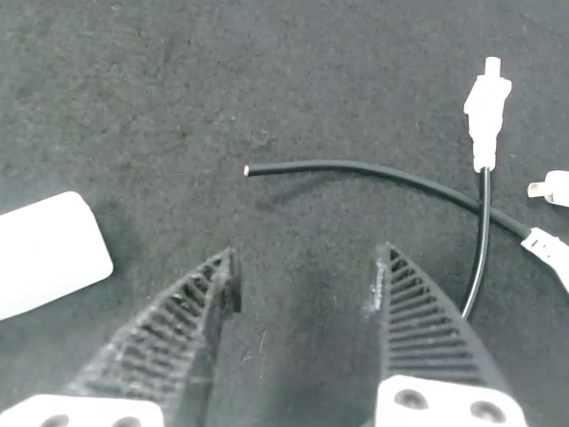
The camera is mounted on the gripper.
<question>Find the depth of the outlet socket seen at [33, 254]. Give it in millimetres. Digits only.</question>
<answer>148</answer>
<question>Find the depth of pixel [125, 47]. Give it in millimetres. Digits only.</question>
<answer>199</answer>
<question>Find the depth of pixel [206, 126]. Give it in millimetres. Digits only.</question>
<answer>191</answer>
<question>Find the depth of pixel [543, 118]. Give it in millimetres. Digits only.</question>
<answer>219</answer>
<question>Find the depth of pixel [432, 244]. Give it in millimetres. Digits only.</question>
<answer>188</answer>
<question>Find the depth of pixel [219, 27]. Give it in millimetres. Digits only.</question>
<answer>211</answer>
